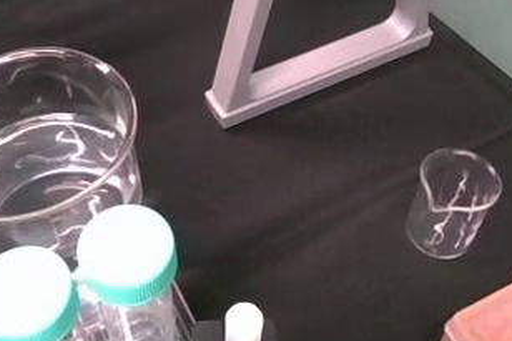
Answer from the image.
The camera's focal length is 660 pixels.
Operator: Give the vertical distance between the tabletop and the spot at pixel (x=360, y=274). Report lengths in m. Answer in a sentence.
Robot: Relative to the tabletop, the height of the spot at pixel (x=360, y=274) is 0.000 m.
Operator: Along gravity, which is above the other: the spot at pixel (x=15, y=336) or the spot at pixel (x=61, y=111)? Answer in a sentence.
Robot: Of the spot at pixel (x=15, y=336) and the spot at pixel (x=61, y=111), the spot at pixel (x=15, y=336) is higher.
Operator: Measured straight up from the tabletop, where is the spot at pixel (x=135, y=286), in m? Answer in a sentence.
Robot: The spot at pixel (x=135, y=286) is 0.120 m above the tabletop.
